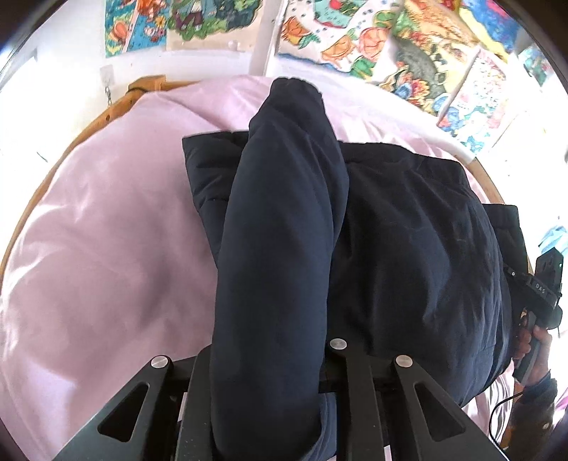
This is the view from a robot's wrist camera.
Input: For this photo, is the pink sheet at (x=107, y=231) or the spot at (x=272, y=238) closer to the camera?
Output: the spot at (x=272, y=238)
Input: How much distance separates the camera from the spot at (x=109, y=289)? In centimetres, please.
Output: 13.0 cm
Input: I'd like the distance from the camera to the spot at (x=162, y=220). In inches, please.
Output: 7.0 in
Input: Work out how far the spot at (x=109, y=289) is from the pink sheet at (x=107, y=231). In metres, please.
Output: 0.057 m
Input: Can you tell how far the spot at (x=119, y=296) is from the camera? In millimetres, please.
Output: 131 mm
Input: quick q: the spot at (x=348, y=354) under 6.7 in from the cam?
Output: yep
